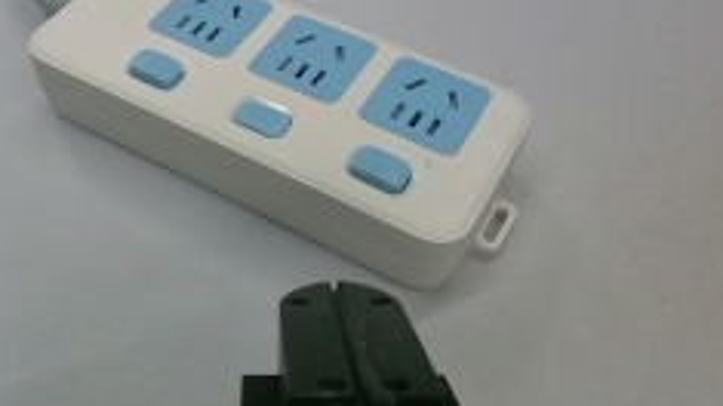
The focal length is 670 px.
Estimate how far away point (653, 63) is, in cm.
27.5
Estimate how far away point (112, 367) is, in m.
0.203
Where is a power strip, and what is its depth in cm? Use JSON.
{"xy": [281, 93], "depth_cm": 22.0}
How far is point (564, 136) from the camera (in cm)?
25.3
